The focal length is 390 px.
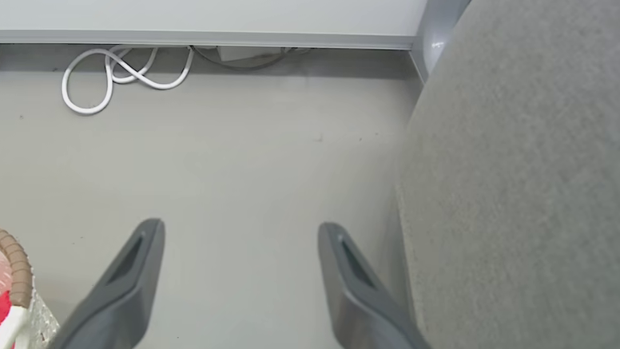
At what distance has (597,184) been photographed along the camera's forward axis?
137 mm

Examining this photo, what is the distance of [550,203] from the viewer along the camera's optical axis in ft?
0.504

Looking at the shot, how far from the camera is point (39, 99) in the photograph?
53.6 cm

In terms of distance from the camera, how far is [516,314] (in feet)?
0.519

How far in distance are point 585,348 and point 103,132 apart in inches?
21.13

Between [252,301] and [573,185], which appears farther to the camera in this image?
[252,301]

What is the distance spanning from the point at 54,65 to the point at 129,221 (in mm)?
362

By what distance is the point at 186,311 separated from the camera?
355 mm

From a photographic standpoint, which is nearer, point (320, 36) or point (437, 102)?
point (437, 102)

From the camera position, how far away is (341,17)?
54.5 cm

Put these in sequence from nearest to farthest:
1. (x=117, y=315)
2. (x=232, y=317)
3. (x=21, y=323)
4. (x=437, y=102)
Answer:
(x=117, y=315) < (x=21, y=323) < (x=437, y=102) < (x=232, y=317)

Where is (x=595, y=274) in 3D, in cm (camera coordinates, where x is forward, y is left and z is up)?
(12.9, -8.6, -3.1)

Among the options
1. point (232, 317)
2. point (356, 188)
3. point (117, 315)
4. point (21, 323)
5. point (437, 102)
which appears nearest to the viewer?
point (117, 315)

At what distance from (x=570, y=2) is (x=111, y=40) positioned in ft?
1.787

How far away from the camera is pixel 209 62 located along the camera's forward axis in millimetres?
628

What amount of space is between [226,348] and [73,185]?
0.912ft

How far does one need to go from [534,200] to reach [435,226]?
0.281 feet

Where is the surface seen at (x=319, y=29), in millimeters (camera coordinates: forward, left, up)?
(554, -10, 194)

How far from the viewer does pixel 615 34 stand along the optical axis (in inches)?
5.85

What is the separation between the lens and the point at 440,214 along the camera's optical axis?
0.787 ft

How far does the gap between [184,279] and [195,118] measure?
0.250 m

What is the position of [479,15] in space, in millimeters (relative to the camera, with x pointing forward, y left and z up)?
(246, -94, 89)

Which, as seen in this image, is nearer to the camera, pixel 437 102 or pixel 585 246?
pixel 585 246
